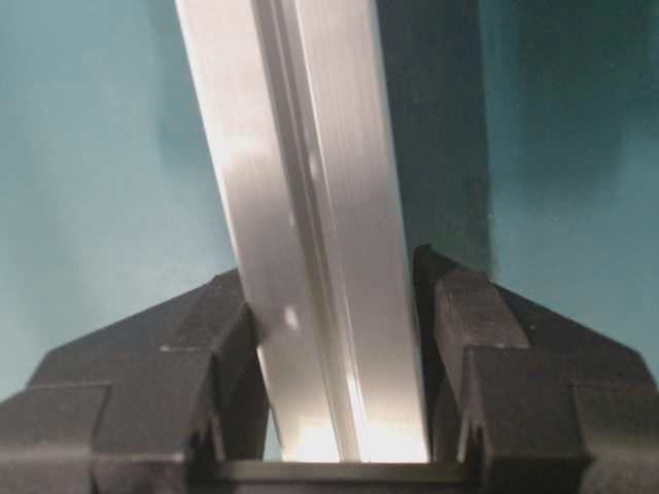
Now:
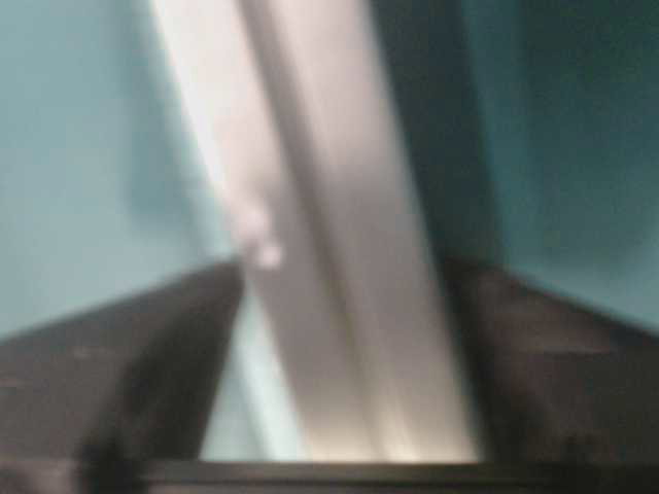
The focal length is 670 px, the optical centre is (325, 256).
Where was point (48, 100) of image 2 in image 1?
[84, 59]
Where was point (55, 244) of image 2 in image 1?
[82, 196]
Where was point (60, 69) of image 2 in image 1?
[96, 30]
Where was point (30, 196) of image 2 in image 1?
[61, 149]
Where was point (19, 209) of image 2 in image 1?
[50, 162]
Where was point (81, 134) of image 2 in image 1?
[113, 92]
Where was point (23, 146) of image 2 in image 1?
[57, 102]
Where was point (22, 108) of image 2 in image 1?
[58, 65]
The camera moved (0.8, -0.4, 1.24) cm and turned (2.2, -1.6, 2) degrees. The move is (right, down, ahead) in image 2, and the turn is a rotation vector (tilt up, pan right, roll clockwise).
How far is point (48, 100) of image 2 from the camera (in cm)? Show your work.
Match in image 1: (84, 59)
Lens distortion: small
Corrected for the turn = (84, 59) rotated by (-2.2, 1.6, -2) degrees = (101, 96)
Disparity in x = 101 - 48 = 53 px
Pixels from centre = 101 - 325 = -224 px
Depth = (focal length * move right - pixels from centre * move ahead) / disparity = (670 * 0.8 - (-224) * 1.24) / 53 = (536 - (-277.76)) / 53 = 813.76 / 53 = 15.4 cm
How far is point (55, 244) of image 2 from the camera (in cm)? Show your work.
Match in image 1: (82, 196)
Lens distortion: small
Corrected for the turn = (82, 196) rotated by (-2.2, 1.6, -2) degrees = (102, 230)
Disparity in x = 102 - 55 = 47 px
Pixels from centre = 102 - 325 = -223 px
Depth = (focal length * move right - pixels from centre * move ahead) / disparity = (670 * 0.8 - (-223) * 1.24) / 47 = (536 - (-276.52)) / 47 = 812.52 / 47 = 17.3 cm
